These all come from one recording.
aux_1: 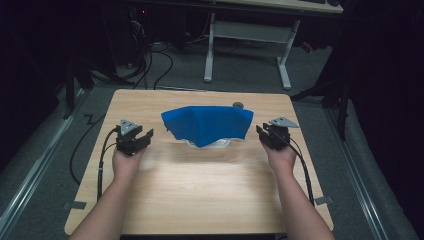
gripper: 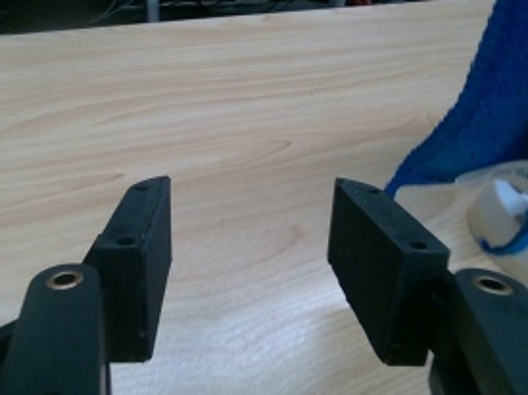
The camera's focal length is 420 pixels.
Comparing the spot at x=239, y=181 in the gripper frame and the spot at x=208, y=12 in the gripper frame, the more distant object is the spot at x=208, y=12 in the gripper frame.
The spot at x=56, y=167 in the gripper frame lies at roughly 0.209 m from the camera.
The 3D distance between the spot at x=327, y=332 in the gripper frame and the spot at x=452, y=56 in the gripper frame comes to 0.286 m.
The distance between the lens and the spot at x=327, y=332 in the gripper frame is 0.170 m.
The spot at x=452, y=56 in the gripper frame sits 0.361 m from the camera.
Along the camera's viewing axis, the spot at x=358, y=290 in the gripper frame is 0.092 m out.
